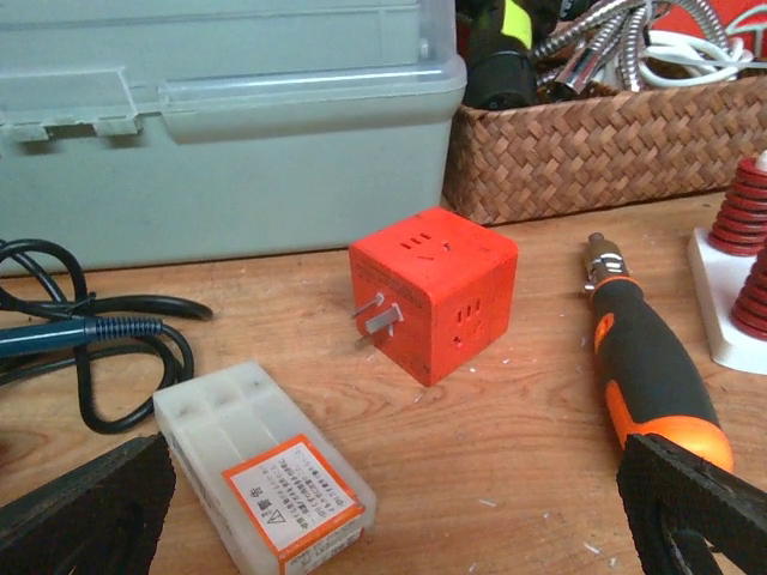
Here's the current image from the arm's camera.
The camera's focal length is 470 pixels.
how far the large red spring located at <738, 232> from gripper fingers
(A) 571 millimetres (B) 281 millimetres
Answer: (B) 281 millimetres
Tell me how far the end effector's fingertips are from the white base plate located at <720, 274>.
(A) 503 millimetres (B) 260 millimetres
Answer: (B) 260 millimetres
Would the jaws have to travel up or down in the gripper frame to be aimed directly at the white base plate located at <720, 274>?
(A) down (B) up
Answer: (A) down
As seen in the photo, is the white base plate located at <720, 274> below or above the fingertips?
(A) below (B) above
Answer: (B) above
